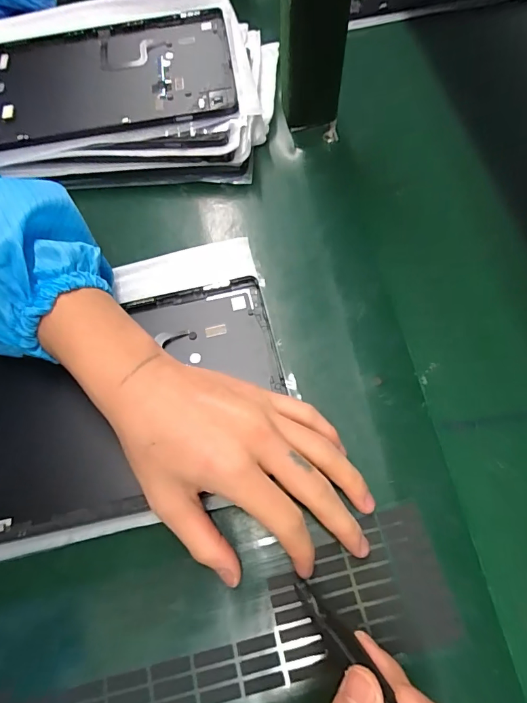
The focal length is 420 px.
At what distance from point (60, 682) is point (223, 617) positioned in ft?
0.312

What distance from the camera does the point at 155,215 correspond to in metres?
0.370

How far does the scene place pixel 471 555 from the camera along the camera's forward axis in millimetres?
241

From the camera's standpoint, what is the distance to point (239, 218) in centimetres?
36.1

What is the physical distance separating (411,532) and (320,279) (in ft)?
0.603

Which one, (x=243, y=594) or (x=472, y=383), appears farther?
(x=472, y=383)

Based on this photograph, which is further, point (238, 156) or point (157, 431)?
point (238, 156)

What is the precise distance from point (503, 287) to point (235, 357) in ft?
0.686

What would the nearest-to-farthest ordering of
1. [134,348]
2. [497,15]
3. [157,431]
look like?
[157,431] < [134,348] < [497,15]

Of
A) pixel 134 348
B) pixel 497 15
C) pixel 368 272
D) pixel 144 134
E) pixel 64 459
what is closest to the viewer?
pixel 134 348

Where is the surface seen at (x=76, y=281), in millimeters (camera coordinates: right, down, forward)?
(-122, -45, 270)

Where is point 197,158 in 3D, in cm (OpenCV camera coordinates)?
(-5.7, -16.7, 36.5)

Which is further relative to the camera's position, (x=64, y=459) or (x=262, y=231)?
(x=262, y=231)

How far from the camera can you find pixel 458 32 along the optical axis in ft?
1.600

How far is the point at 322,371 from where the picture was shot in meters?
0.296

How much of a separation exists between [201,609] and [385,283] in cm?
25.4

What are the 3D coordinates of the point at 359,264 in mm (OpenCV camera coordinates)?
(75, -68, 332)

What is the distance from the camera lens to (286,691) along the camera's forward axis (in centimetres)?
22.1

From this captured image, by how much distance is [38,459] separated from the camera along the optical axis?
0.929 feet

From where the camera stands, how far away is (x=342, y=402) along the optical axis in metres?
0.285

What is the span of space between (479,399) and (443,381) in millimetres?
26

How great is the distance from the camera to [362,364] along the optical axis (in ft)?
0.972

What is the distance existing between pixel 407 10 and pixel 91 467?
574 millimetres
